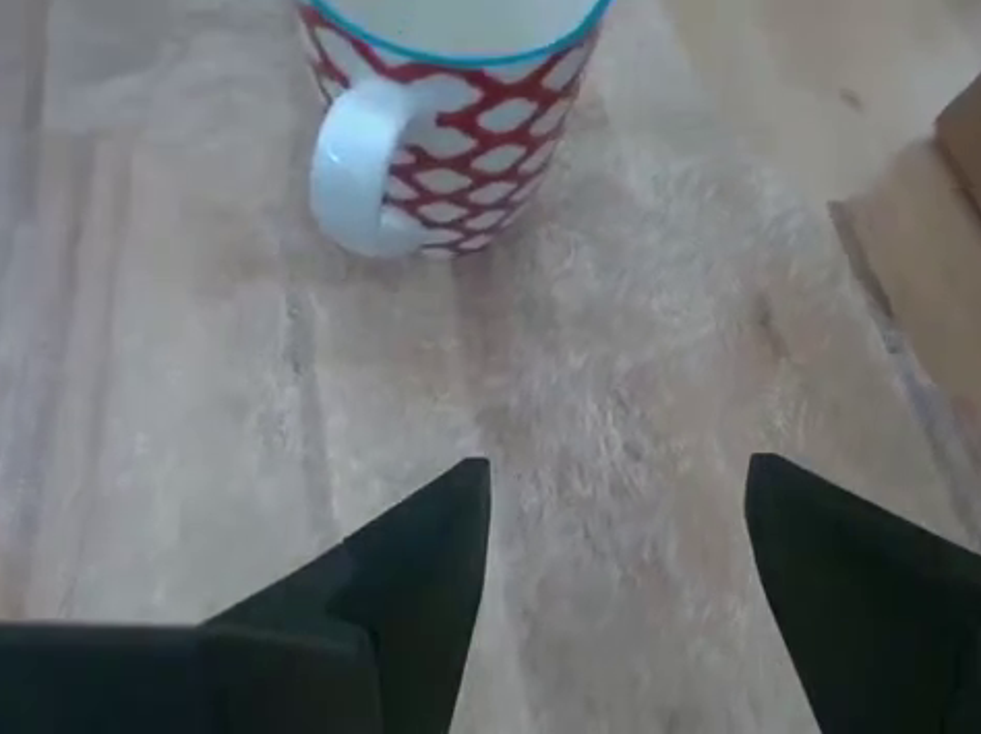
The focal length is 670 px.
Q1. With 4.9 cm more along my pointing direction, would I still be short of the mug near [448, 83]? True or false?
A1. True.

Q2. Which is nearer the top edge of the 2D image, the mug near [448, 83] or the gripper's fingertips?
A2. The mug near [448, 83].

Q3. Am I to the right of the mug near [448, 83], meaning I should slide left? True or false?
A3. True.

